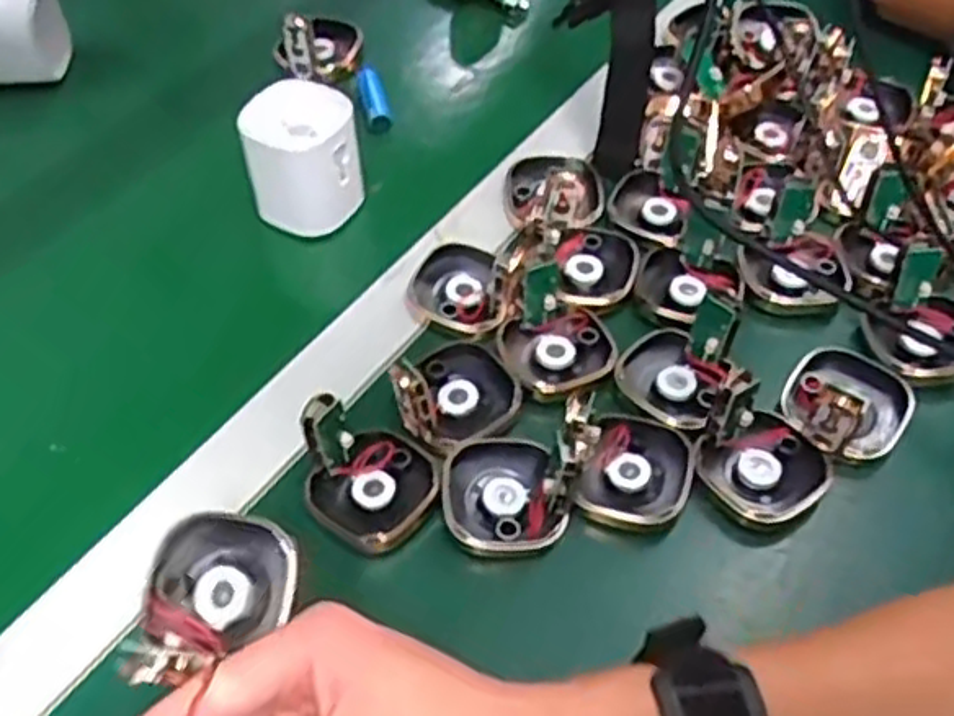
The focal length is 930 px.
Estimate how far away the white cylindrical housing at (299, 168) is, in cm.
51.3
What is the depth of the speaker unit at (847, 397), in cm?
42.6
